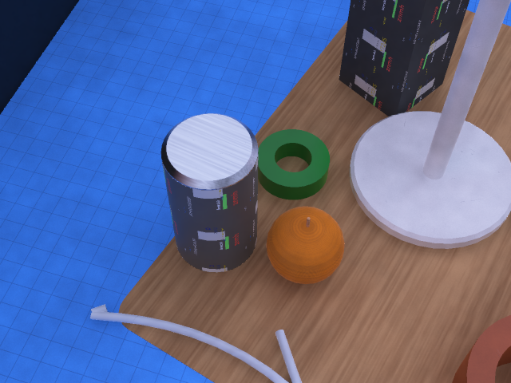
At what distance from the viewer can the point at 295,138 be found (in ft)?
1.98

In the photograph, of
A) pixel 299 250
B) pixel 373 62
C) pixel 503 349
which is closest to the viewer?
pixel 503 349

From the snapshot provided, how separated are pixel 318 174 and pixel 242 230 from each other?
10.5 centimetres

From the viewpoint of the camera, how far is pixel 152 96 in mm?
657

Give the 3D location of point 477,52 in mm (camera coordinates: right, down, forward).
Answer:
(150, -94, 466)

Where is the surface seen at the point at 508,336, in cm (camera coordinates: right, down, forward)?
(17.1, 9.8, 46.7)

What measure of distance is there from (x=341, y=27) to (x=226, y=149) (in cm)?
30.7

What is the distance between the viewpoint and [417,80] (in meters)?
0.62

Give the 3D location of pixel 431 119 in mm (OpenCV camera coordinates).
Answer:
(159, -65, 623)

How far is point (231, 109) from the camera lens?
0.65 metres

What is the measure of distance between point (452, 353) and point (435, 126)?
0.21 metres

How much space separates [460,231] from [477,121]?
13.6 cm

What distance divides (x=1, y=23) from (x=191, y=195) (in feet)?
0.92

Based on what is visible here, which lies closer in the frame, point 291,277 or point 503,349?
point 503,349

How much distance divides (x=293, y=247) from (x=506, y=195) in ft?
0.65

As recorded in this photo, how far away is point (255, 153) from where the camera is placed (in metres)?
0.47

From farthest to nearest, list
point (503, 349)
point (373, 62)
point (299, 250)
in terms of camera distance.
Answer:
point (373, 62) → point (299, 250) → point (503, 349)

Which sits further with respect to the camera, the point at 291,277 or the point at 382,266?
the point at 382,266

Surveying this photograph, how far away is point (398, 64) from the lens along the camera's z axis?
23.23 inches

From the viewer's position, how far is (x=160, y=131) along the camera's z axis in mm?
632

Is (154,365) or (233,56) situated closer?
(154,365)

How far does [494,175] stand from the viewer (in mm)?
587

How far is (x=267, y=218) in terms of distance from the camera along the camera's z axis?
57.8cm
